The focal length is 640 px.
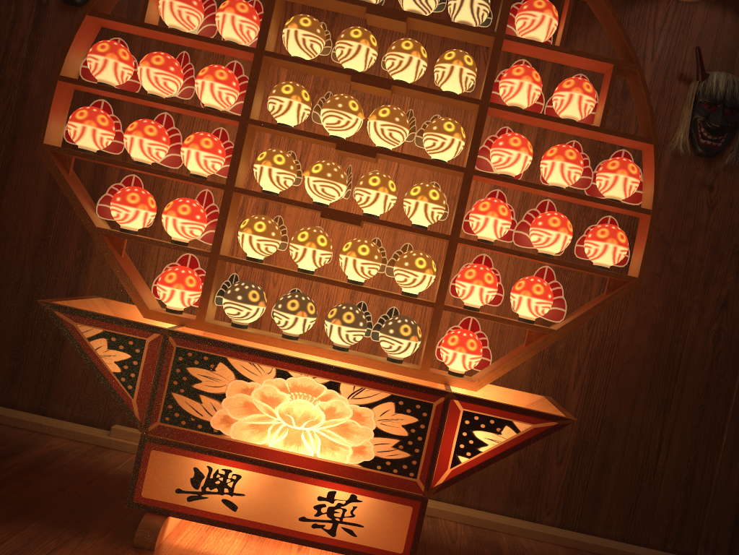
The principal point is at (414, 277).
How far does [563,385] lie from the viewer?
2.67 m

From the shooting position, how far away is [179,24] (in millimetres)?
2038

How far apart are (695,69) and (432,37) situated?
110 centimetres

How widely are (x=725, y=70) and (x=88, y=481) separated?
2916 mm

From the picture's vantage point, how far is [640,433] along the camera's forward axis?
267 centimetres

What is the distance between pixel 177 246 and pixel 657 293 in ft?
6.21

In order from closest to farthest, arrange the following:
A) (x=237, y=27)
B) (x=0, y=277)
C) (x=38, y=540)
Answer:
(x=38, y=540) < (x=237, y=27) < (x=0, y=277)

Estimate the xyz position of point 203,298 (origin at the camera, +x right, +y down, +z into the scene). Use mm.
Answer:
(-666, 67, 2021)

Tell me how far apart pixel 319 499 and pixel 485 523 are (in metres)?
0.93

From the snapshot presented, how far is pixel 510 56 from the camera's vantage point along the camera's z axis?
265cm

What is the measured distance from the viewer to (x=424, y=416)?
1.91 m

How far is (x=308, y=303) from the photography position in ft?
6.71

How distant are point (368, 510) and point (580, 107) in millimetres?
1410

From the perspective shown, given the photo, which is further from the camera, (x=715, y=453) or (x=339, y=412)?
(x=715, y=453)

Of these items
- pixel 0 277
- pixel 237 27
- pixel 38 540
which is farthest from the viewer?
pixel 0 277

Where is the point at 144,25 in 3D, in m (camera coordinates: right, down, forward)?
(-0.85, -0.79, 2.01)

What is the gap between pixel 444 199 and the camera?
2054 millimetres

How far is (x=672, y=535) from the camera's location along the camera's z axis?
2682mm

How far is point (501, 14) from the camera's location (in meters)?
2.02

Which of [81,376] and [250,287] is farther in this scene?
[81,376]

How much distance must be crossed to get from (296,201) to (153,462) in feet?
2.93

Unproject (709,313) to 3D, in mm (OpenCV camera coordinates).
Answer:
(1238, 150, 2672)

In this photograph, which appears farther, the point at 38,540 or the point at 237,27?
the point at 237,27
